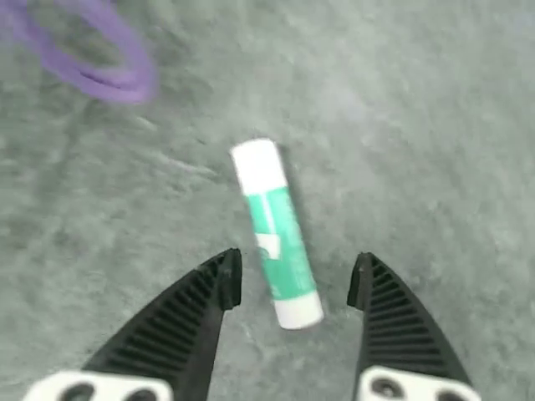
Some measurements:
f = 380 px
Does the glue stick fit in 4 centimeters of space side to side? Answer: yep
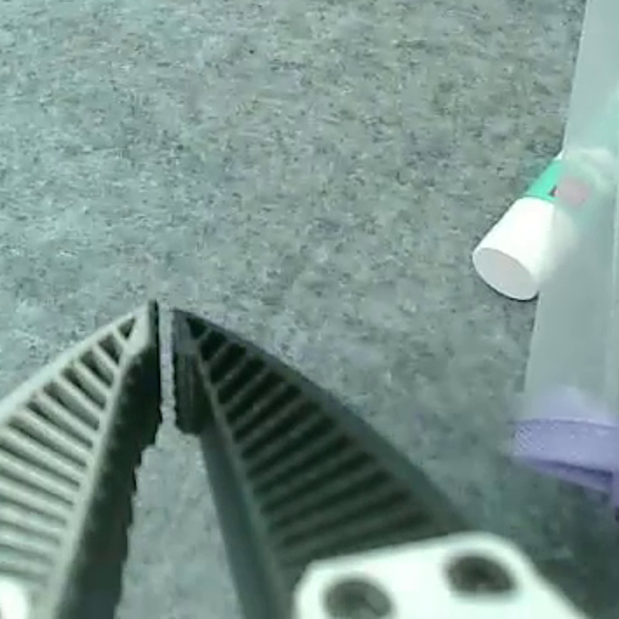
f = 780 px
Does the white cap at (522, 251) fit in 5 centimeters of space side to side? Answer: yep
